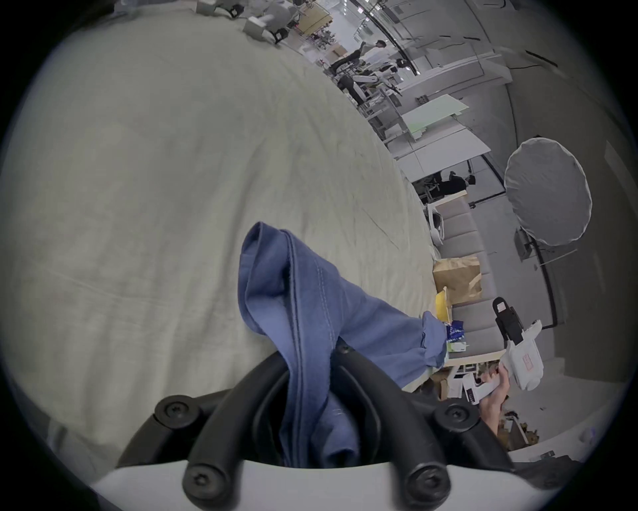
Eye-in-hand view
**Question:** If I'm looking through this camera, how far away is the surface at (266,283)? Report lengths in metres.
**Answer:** 0.117 m

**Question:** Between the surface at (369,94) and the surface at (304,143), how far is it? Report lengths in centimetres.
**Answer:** 428.9 cm

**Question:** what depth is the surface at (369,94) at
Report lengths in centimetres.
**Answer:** 292.9 cm

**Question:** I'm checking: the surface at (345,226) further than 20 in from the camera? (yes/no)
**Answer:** No

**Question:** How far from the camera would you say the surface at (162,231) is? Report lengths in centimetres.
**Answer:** 11.5 cm

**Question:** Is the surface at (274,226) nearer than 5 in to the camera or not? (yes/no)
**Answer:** No

